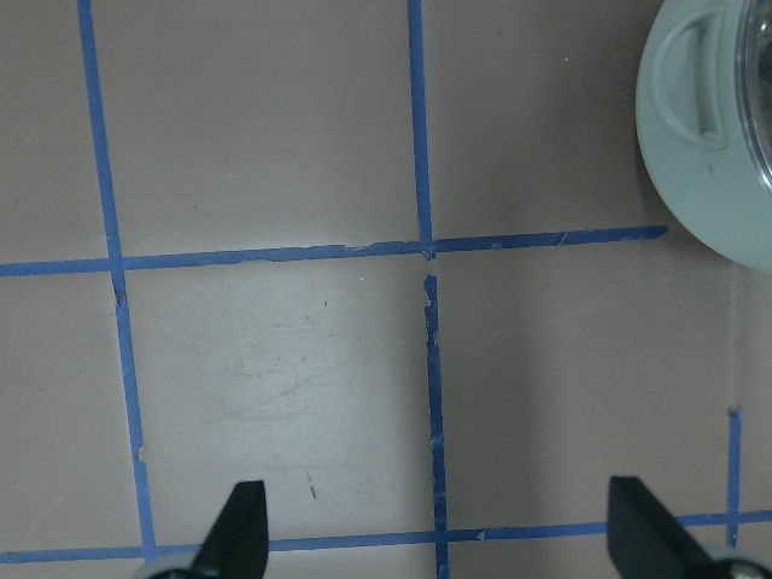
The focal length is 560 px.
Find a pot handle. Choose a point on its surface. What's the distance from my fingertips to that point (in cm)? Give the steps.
Where the fingertips would meet: pixel (432, 491), depth ≈ 16.0 cm
Pot handle: pixel (684, 66), depth ≈ 33.9 cm
Forward = object depth - fingertip depth = 33.9 - 16.0 = 17.9 cm
Right of the fingertips ≈ 16.7 cm
Down from the fingertips ≈ -19.4 cm
Straight-line distance = sqrt(forward^2 + right^2 + down^2) = sqrt(17.9^2 + 16.7^2 + (-19.4)^2) = 31.2 cm
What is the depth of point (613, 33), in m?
0.41
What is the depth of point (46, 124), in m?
0.41
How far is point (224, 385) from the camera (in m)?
0.44
